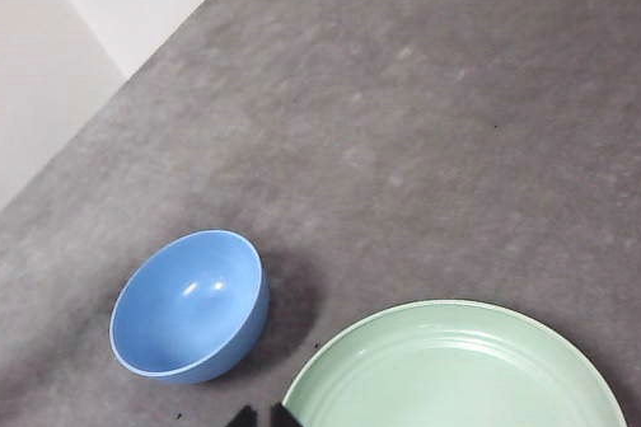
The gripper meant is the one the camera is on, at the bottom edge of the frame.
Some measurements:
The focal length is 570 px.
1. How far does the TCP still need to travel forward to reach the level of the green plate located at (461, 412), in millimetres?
It's 196 mm.
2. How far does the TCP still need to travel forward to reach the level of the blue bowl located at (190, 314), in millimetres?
It's 353 mm.
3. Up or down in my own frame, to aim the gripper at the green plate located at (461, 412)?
Move down.
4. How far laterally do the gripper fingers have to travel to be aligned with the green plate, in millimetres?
Should be 122 mm to the right.
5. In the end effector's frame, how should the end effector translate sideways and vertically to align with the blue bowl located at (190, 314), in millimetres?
Go 62 mm to the left and 131 mm down.
